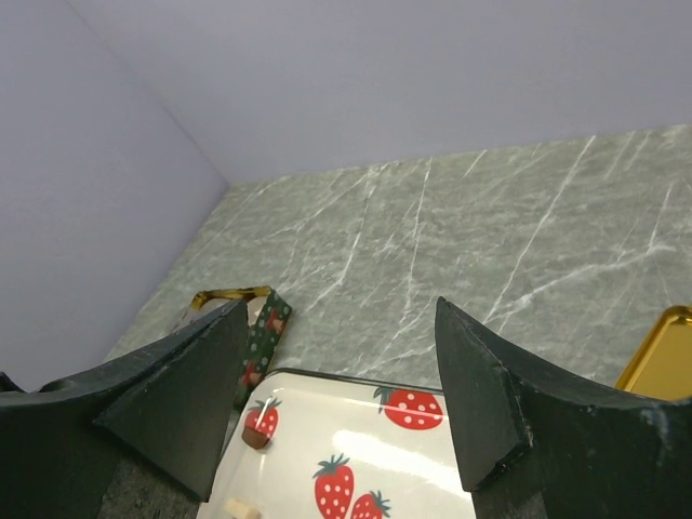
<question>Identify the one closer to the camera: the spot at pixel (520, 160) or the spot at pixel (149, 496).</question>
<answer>spot at pixel (149, 496)</answer>
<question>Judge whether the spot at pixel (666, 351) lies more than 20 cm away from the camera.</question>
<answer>Yes</answer>
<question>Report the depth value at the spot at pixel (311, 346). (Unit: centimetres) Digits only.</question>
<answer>57.1</answer>
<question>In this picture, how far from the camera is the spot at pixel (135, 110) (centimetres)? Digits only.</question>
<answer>87.0</answer>
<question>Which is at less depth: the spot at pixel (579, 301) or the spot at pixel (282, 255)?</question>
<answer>spot at pixel (579, 301)</answer>
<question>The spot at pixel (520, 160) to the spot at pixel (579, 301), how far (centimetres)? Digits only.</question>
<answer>25.3</answer>
